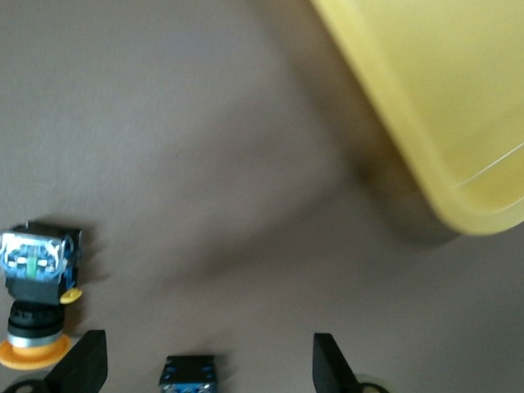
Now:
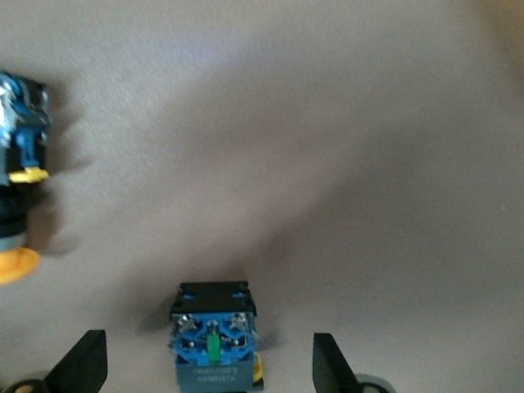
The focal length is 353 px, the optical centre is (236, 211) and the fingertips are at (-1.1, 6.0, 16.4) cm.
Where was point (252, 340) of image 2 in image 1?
out of view
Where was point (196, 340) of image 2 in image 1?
out of view
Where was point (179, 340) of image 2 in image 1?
out of view
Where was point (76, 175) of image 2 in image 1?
[99, 284]
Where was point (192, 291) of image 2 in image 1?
[174, 364]
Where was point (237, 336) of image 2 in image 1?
out of view
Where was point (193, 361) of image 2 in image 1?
out of view
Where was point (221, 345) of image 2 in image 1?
out of view
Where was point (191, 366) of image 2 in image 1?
out of view
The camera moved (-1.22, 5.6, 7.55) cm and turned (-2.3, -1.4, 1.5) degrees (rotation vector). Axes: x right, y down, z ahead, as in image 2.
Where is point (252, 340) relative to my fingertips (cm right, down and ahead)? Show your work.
In image 1: out of view, so can't triangulate
Depth by eye ≈ 14.7 cm
Right of the camera = (x − centre x) × depth / focal length = (252 − 236) × 14.7 / 353 = 0.7 cm
Down from the camera = (y − centre y) × depth / focal length = (340 − 211) × 14.7 / 353 = 5.4 cm
From the fingertips = (right, down, depth) − fingertips = (0.7, 5.4, 14.7) − (-1.1, 6.0, 16.4) = (1.8, -0.6, -1.7) cm
Would closing now pinch that exact spot? yes
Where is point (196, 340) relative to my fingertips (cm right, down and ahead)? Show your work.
In image 1: out of view, so can't triangulate
Depth by eye ≈ 14.4 cm
Right of the camera = (x − centre x) × depth / focal length = (196 − 236) × 14.4 / 353 = -1.6 cm
Down from the camera = (y − centre y) × depth / focal length = (340 − 211) × 14.4 / 353 = 5.3 cm
From the fingertips = (right, down, depth) − fingertips = (-1.6, 5.3, 14.4) − (-1.1, 6.0, 16.4) = (-0.5, -0.7, -2.0) cm
Would closing now pinch that exact spot? yes
